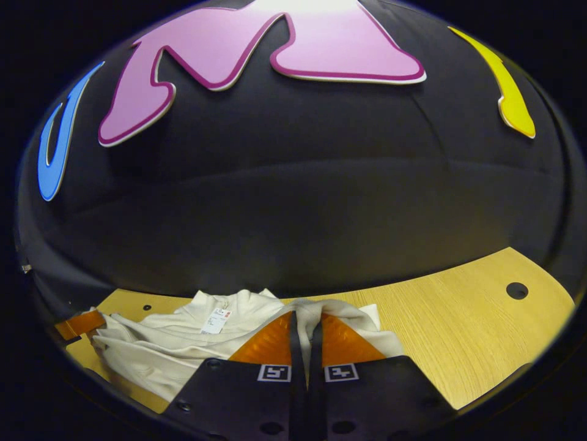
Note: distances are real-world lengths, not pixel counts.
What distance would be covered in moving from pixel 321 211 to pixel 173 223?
18.4 cm

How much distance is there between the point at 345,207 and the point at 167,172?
0.196m

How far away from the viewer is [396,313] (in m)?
0.232

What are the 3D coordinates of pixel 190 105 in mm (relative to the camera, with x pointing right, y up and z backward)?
(-95, 119, -130)

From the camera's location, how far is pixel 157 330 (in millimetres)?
223

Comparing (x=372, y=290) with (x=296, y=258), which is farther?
(x=372, y=290)

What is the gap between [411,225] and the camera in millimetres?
215

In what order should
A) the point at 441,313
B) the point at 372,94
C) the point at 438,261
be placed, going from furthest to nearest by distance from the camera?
the point at 438,261 → the point at 441,313 → the point at 372,94

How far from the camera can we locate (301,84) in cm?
12.7

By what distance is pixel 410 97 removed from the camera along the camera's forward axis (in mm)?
127

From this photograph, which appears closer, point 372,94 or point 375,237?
point 372,94

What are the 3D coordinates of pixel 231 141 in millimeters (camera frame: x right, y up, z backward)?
(-56, 80, -156)

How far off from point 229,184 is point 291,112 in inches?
3.79

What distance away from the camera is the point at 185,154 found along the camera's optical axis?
160 millimetres

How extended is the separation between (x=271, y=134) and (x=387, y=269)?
0.864 ft

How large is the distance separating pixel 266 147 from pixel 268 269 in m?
0.187

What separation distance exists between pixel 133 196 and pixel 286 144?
203 mm

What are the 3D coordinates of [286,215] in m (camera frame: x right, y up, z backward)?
(-0.007, 0.006, -0.208)

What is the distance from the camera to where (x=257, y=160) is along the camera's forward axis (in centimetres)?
16.9

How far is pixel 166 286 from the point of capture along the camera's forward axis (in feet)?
1.065

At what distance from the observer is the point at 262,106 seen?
0.138 m

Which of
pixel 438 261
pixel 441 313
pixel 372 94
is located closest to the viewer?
pixel 372 94

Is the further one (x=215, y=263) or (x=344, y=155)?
(x=215, y=263)
